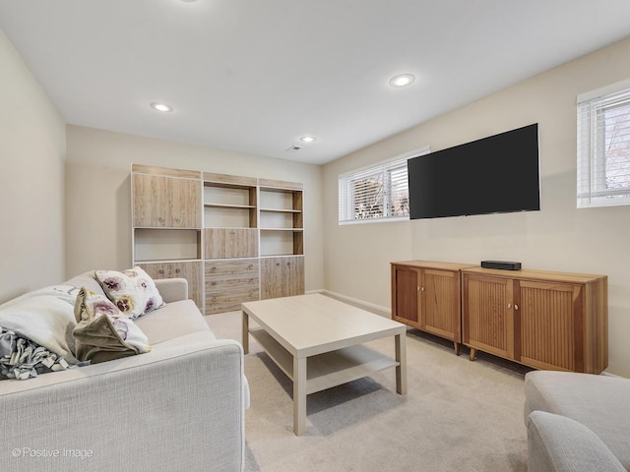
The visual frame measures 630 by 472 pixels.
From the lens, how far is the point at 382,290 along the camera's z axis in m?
3.84

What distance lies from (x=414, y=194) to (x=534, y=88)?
4.20ft

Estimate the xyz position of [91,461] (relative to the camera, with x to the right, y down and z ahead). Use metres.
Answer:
(-0.67, 0.68, 0.82)

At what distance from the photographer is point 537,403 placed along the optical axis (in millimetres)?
1117

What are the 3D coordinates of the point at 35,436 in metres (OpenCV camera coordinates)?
(-0.77, 0.56, 0.76)

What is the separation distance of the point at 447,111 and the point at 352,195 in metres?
1.86

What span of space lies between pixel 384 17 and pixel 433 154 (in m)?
1.44

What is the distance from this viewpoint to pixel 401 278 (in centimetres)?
295

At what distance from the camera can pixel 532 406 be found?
3.81 feet

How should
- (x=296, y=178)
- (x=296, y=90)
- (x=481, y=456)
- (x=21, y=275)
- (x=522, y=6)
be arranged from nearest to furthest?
(x=481, y=456) → (x=522, y=6) → (x=21, y=275) → (x=296, y=90) → (x=296, y=178)

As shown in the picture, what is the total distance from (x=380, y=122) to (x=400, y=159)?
597 millimetres

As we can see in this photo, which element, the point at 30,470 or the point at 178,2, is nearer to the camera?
the point at 30,470

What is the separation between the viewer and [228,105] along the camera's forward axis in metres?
2.73

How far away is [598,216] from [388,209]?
2088mm

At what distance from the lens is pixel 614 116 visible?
1916 mm

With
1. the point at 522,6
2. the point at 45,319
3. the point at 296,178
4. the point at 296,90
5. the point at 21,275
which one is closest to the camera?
the point at 45,319

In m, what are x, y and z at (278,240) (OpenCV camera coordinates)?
(-0.63, 0.08, 4.69)

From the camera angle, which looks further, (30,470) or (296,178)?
(296,178)

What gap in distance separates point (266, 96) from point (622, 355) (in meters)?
3.39

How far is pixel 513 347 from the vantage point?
79.4 inches

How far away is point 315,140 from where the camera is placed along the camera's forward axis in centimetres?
374

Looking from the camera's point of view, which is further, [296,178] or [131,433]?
[296,178]

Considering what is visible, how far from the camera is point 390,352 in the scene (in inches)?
94.8
